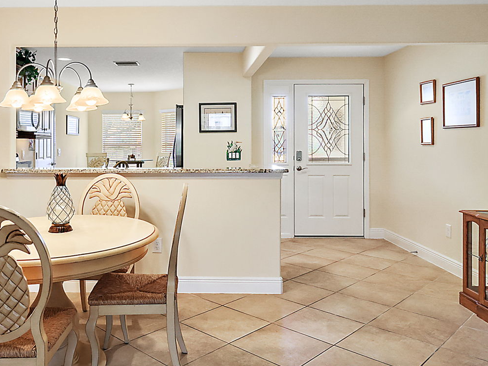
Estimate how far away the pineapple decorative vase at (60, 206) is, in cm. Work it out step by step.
Opposite edges: (57, 173), (63, 232)
Real span ≈ 31.4 cm
Span in the image = √((63 - 57)² + (232 - 173)²) = 59 px
Focal length ≈ 450 px
Distance from the camera = focal length × real span / span in the image = 450 × 31.4 / 59 = 239.5 cm
